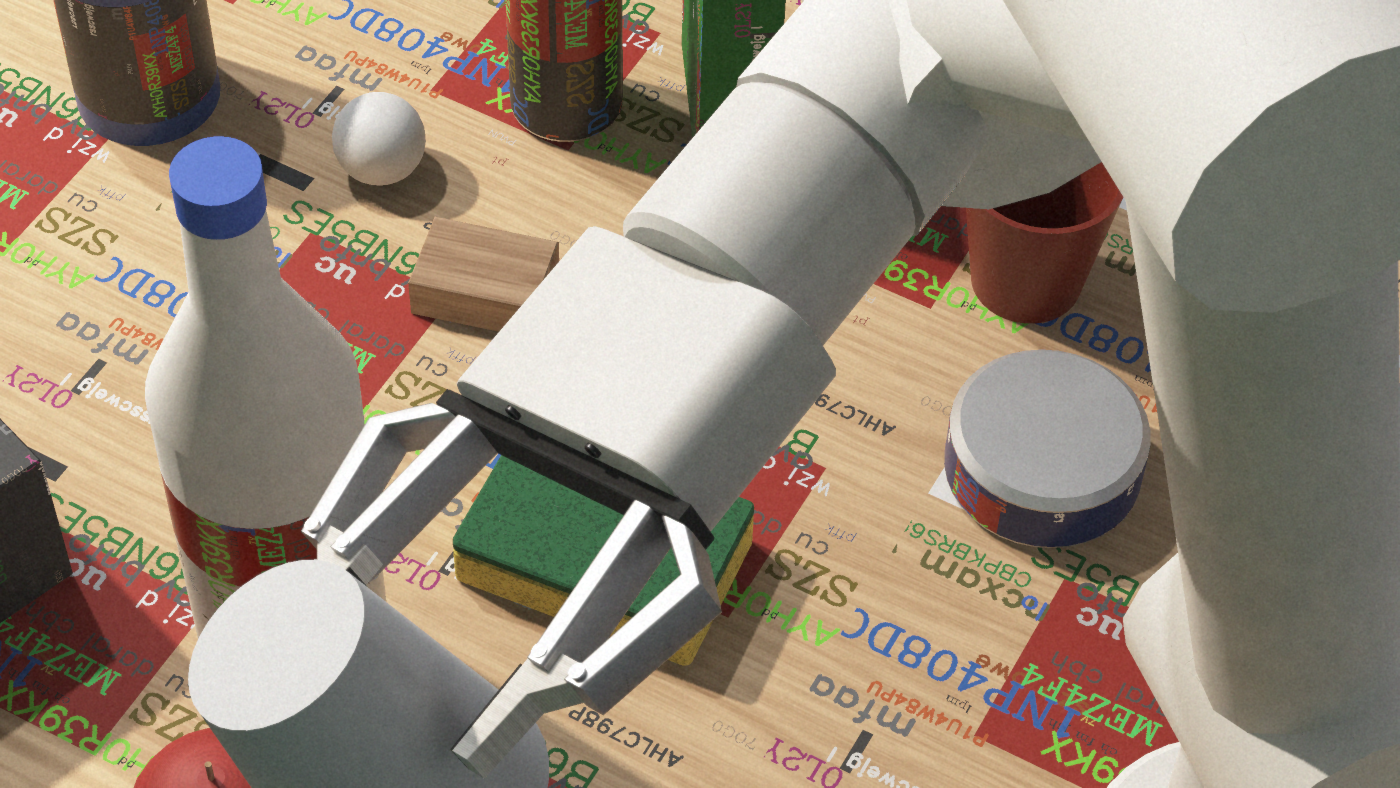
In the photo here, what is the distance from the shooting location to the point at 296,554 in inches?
41.43

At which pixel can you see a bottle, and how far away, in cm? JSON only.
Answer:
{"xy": [243, 387], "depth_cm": 98.9}

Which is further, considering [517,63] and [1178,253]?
[517,63]

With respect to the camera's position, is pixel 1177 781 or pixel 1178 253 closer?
pixel 1178 253

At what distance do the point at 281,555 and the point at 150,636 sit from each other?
0.513 ft

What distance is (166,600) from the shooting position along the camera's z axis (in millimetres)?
1193

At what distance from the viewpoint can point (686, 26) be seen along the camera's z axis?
4.423 ft

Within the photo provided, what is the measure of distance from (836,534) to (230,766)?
0.940 feet

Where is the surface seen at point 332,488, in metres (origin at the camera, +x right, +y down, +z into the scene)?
(-0.105, 0.027, 0.825)

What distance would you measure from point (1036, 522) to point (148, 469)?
378 mm

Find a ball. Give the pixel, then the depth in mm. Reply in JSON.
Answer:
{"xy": [378, 138], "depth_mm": 1299}

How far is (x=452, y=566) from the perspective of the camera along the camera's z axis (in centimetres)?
120.6

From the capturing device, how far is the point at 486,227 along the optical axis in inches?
50.70

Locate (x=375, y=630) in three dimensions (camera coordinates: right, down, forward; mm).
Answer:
(-83, 61, 738)

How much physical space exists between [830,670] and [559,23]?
12.54 inches

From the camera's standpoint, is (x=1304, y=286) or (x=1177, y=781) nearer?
(x=1304, y=286)

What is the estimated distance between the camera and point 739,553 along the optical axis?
119.5 cm

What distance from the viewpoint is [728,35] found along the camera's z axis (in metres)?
1.258

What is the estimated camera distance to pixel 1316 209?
2.178ft
